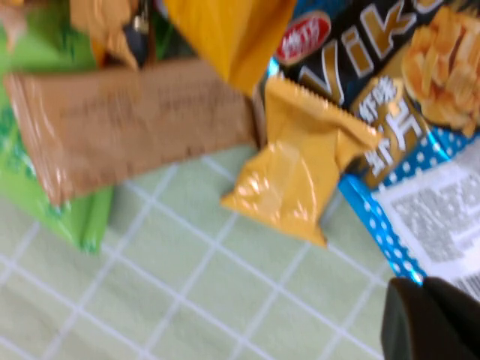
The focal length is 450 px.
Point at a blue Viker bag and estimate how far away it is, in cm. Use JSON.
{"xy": [352, 45], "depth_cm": 26.4}
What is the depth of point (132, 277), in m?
0.290
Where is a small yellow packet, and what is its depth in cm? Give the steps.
Position in the image: (300, 175)
Edge pixels: (267, 224), (328, 101)
Span in pixels = √((328 - 267)² + (224 - 101)²) = 137 px
Physical span ≈ 8.1 cm
Distance from the camera = focal length × physical span / span in pixels = 450 × 8.1 / 137 = 26.6 cm
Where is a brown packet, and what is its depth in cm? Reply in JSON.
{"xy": [134, 120], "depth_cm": 24.0}
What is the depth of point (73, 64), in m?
0.231
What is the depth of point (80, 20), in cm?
21.8
